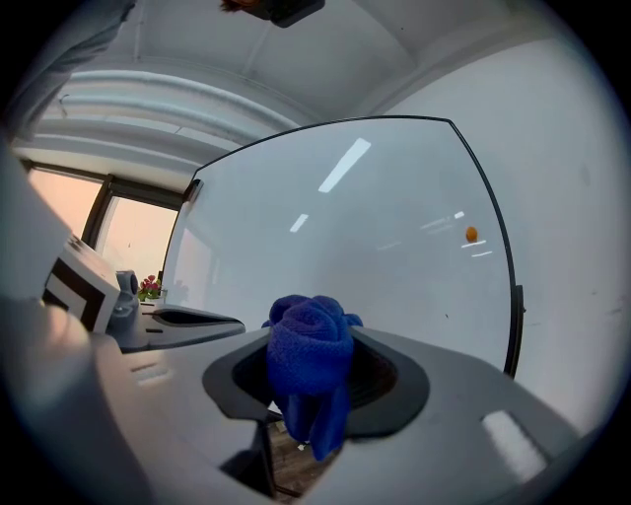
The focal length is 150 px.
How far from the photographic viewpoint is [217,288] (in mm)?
383

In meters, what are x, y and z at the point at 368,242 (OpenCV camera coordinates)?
(0.113, -0.021, 0.306)

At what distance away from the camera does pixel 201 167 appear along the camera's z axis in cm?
63.4

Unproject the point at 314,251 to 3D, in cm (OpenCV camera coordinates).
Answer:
(-0.3, -0.2, 33.3)

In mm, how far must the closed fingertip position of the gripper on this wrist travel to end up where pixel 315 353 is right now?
40

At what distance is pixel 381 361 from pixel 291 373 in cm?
4.6

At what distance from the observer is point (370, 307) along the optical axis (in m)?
0.27

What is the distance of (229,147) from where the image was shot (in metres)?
0.78

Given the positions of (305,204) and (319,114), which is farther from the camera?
(319,114)

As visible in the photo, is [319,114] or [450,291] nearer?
[450,291]

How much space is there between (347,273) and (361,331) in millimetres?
217

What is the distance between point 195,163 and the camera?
0.77 m

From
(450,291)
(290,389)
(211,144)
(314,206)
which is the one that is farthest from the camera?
(211,144)

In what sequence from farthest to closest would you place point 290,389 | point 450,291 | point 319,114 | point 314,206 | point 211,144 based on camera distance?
point 319,114
point 211,144
point 314,206
point 450,291
point 290,389

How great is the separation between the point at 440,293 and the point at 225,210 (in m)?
0.64

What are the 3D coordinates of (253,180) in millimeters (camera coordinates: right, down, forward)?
(-206, -242, 455)

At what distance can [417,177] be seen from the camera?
310 mm

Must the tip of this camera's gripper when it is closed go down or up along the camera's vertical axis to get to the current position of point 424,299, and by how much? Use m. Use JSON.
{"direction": "down", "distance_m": 0.040}

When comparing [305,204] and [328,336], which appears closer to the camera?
[328,336]

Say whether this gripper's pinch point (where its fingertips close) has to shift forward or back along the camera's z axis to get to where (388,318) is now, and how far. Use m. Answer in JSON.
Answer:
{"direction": "forward", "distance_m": 0.151}

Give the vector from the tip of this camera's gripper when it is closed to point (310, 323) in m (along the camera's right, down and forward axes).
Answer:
(0.004, -0.012, -0.025)

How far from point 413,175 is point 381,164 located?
89mm

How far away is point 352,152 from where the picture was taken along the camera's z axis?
0.38 metres

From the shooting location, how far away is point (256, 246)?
0.38 m

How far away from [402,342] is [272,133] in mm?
1070

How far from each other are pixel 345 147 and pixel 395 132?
177 mm

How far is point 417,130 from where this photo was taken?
1.134ft
